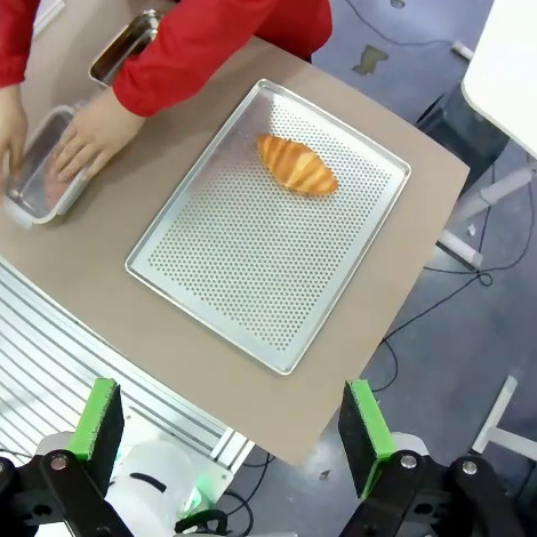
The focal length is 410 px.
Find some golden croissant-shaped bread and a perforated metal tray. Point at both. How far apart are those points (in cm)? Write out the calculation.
Golden croissant-shaped bread: pixel (296, 165), depth ≈ 61.2 cm
Perforated metal tray: pixel (243, 264), depth ≈ 63.9 cm
Offset across the image ≈ 17.1 cm
Depth offset = 63.9 - 61.2 = 2.7 cm
Total distance = √(offset across the image² + depth offset²) = √(17.1² + 2.7²) = 17.3 cm
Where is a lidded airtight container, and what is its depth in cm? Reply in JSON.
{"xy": [45, 177], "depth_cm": 64.5}
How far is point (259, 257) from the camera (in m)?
0.640
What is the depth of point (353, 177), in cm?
65.6
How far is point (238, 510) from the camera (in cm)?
144.9
